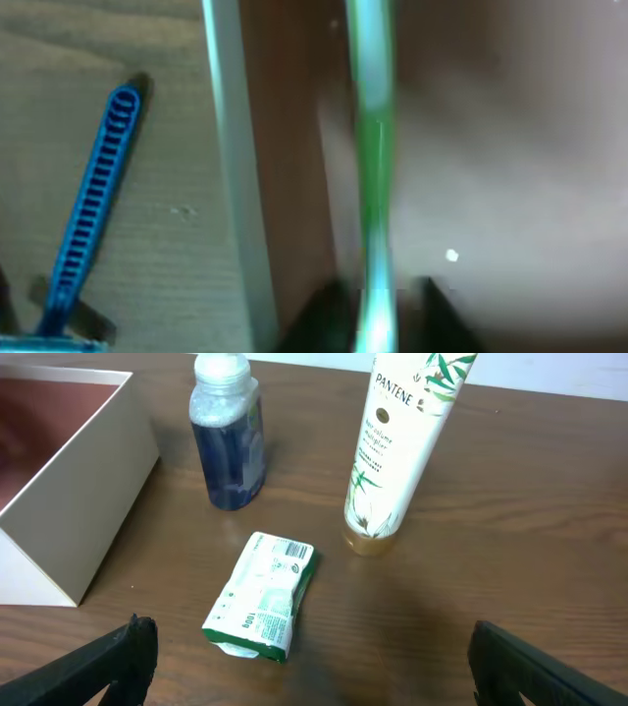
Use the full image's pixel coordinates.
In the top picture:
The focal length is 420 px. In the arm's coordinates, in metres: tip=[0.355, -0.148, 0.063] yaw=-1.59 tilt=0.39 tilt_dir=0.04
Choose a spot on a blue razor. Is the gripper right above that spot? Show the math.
Blue razor: pixel (86, 227)
Going straight down, the gripper lands at: (370, 224)
Gap right in the image ≈ -0.113 m
Gap up in the image ≈ -0.003 m
Image right, in the arm's axes = (cos(yaw), sin(yaw)) = (cos(-1.59), sin(-1.59)) = (-0.019, -1.000)
Image up, in the arm's axes = (-sin(yaw), cos(yaw)) = (1.000, -0.019)
Move = gap right × image right + gap up × image up = -0.113 × (-0.019, -1.000) + (-0.003) × (1.000, -0.019) = (-0.001, 0.113) m
Goal = tip + move = (0.355, -0.148) + (-0.001, 0.113) = (0.354, -0.035) m
Distance to move = √((-0.001)² + 0.113²) = 0.113 m
Lined up (within 0.02 m)? 0.113 ≥ 0.02, so no
